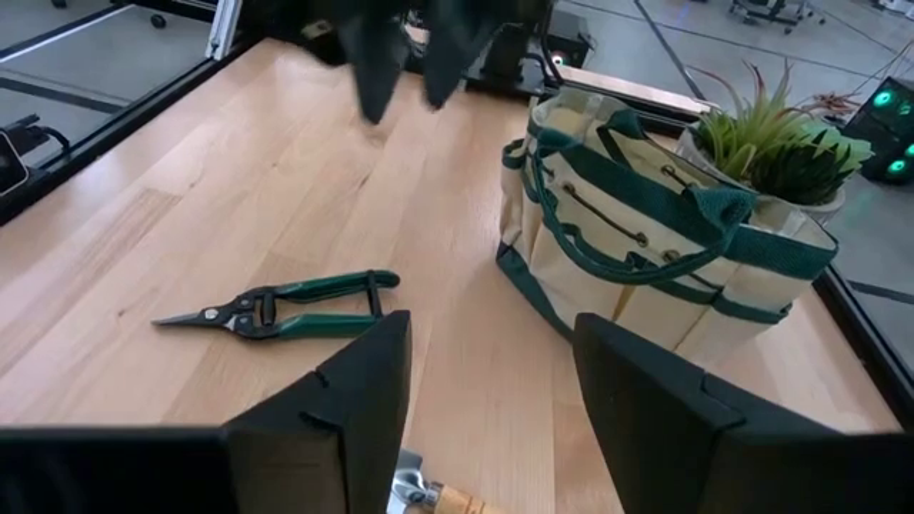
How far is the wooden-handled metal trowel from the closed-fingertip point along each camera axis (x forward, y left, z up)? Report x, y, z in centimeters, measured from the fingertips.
(14.5, 3.8, -11.0)
